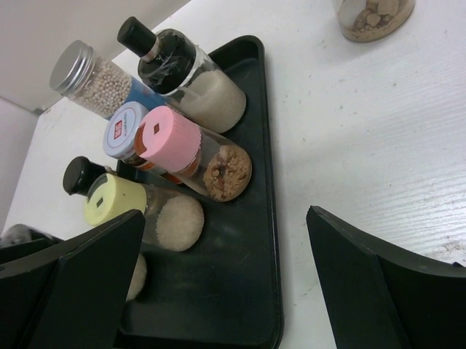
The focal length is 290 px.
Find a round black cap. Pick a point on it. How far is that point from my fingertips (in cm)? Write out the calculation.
Where the fingertips would meet: at (224, 214), depth: about 14.9 cm
Round black cap: at (136, 36), depth: about 24.0 cm
Forward = object depth - fingertip depth = 24.0 - 14.9 = 9.1 cm
Right of the fingertips: about -7.8 cm
Down from the fingertips: about -13.8 cm
Distance = sqrt(forward^2 + right^2 + down^2) = sqrt(9.1^2 + (-7.8)^2 + (-13.8)^2) = 18.3 cm
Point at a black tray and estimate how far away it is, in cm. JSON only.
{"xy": [212, 294], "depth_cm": 27.2}
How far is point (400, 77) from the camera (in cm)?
24.0
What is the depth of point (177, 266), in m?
0.31
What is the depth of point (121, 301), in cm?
11.9
